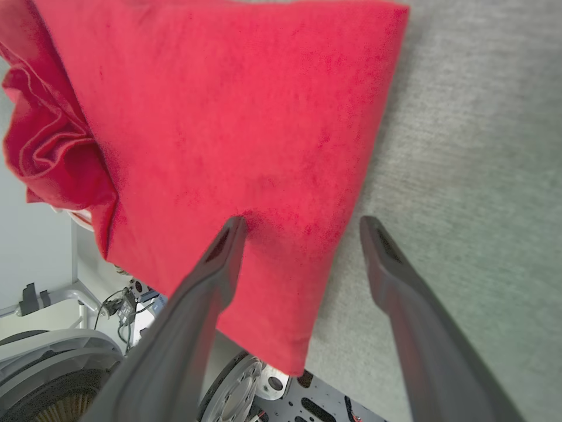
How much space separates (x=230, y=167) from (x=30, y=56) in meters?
0.12

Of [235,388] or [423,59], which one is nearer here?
[423,59]

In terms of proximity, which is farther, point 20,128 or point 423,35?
point 20,128

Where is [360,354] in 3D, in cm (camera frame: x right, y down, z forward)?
(3.8, 6.9, 13.6)

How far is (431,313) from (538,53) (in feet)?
0.25

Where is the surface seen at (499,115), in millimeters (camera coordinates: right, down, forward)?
(64, -28, 79)

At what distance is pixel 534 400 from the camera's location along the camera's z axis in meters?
0.09

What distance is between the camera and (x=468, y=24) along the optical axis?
0.08m

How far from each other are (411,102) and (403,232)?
0.04 metres

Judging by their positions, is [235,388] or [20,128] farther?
[235,388]

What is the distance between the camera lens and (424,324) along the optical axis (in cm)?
6.7

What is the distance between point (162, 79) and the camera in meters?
0.13

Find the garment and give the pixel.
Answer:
[229,117]

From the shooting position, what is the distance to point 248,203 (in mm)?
126

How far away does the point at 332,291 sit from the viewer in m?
0.13

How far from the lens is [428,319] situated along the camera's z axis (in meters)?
0.07

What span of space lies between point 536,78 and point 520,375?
0.322 ft

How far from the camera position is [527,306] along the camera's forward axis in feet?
0.29
